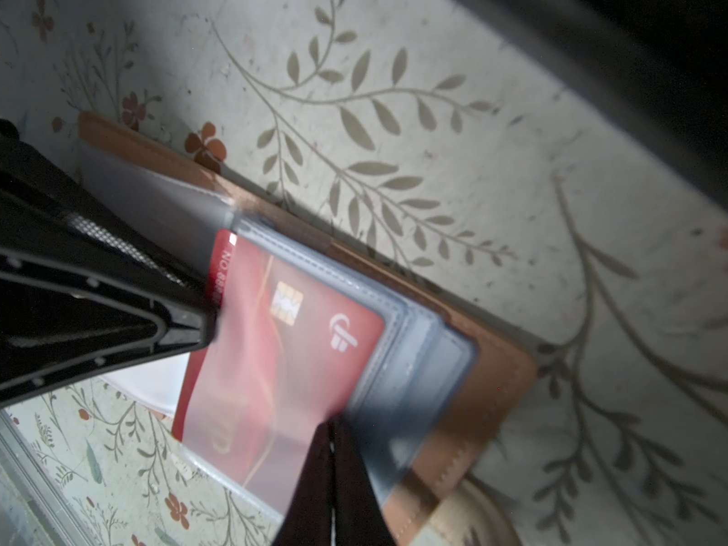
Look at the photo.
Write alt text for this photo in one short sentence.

Black gripper fingers over an open brown card holder with a red chip card on a floral-patterned surface.

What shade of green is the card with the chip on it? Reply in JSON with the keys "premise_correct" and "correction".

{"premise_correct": false, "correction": "The card with the chip is red, not green."}

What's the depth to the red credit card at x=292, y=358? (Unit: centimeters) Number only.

9.1

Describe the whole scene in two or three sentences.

An open brown card holder with clear plastic sleeves lies on a pale surface printed with leafy sprigs and small orange-brown flowers. A red card with a chip sits in one of the sleeves. Black gripper fingers reach in from the left and the bottom of the picture.

